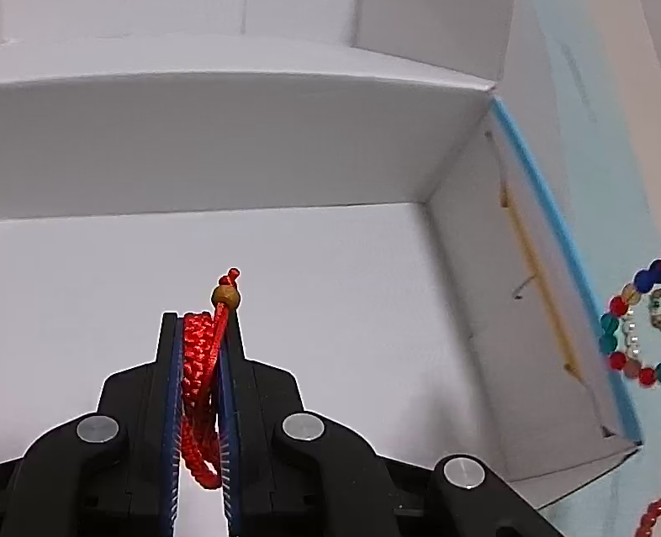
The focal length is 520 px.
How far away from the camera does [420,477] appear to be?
3.07 inches

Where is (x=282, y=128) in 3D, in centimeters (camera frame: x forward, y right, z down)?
(29.2, -2.6, -8.0)

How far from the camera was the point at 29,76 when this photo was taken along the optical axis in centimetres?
20.7

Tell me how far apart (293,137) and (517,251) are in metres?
0.155

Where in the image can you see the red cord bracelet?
(202, 397)

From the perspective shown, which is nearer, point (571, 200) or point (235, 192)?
point (235, 192)

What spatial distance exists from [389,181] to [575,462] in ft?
0.746

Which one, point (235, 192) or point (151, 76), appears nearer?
point (151, 76)

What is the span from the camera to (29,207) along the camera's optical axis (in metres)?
0.287

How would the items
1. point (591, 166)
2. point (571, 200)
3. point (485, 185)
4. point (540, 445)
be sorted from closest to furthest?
point (540, 445)
point (485, 185)
point (571, 200)
point (591, 166)

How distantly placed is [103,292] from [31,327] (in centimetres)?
5.0

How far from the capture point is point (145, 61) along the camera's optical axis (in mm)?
234

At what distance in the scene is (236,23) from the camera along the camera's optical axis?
0.440m

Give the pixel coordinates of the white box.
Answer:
(200, 194)

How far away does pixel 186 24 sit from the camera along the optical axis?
16.63 inches

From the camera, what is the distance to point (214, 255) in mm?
328

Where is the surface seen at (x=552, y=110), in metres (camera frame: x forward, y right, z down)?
(0.542, 0.267, -0.169)

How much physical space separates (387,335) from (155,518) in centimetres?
28.4

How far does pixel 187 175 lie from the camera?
0.303 m
